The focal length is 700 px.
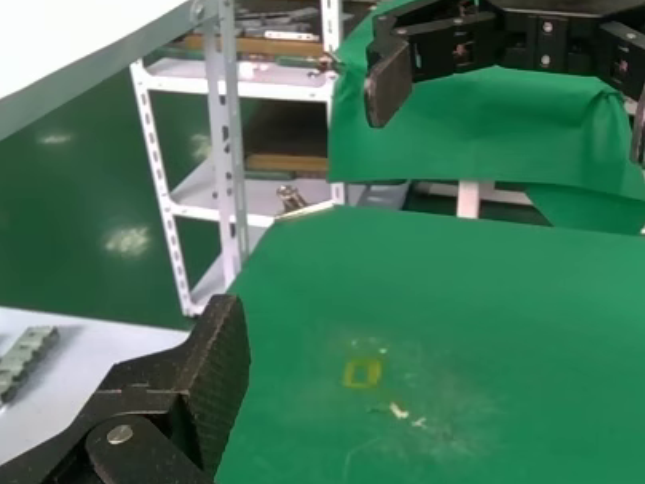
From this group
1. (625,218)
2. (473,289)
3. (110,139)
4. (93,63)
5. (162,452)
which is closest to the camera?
(162,452)

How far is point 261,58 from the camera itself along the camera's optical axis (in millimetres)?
1518

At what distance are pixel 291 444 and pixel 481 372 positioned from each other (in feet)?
0.549

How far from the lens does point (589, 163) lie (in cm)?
123.2

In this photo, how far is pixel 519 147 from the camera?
1.264m

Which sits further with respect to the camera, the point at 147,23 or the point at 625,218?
the point at 625,218

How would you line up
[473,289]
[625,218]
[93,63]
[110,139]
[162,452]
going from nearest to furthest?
[162,452]
[93,63]
[473,289]
[625,218]
[110,139]

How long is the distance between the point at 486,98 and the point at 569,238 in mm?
563

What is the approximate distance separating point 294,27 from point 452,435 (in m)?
1.239

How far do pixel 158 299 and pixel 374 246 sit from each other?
136.8 centimetres

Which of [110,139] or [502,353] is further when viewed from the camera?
[110,139]

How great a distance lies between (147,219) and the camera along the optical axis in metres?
2.352

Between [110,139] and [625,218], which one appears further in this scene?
[110,139]

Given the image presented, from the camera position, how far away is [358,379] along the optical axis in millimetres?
557

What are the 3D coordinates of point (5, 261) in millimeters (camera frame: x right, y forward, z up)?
(-915, 2169, -59)

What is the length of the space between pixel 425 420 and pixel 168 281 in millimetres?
1622

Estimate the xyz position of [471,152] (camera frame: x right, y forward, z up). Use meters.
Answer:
(0.283, 1.291, 0.168)

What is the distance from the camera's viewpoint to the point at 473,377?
21.82 inches

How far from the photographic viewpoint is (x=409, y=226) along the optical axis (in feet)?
2.497

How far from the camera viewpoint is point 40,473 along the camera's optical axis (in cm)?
10.4

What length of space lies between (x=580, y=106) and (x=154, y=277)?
132.8 cm

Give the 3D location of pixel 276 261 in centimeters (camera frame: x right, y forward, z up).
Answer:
(-4.3, 70.5, -2.0)

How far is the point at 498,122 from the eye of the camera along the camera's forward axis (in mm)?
1252
